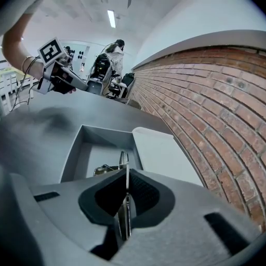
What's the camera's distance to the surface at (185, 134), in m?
0.414 metres
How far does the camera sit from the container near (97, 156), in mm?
166 millimetres
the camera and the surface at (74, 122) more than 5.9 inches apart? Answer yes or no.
Yes
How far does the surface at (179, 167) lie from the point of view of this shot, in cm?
14.5 centimetres
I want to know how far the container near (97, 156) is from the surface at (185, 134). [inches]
18.3 inches
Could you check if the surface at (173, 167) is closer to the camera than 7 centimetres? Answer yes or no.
No
